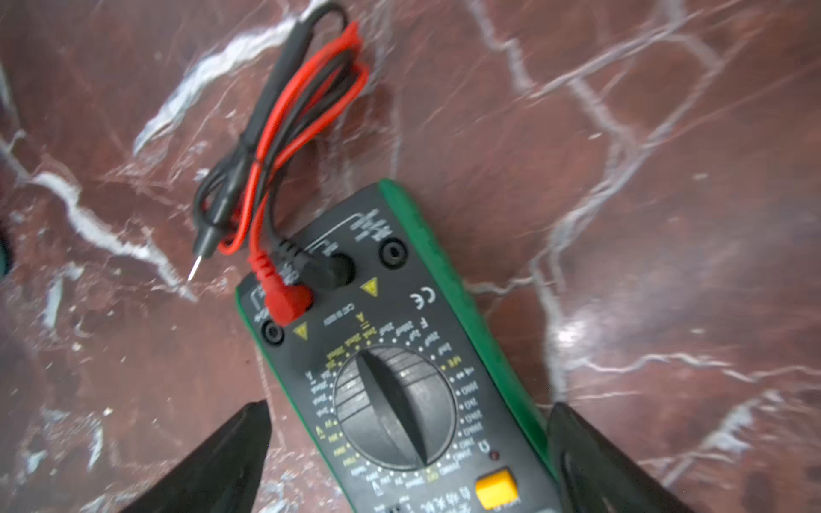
How far do you have to raise or lower the gripper, in its own frame, to point straight at the multimeter near <400, 355>?
1.6 cm up

Along the gripper's pointing direction, how far is the fingertip plane from the multimeter near <400, 355>?
1.0 cm

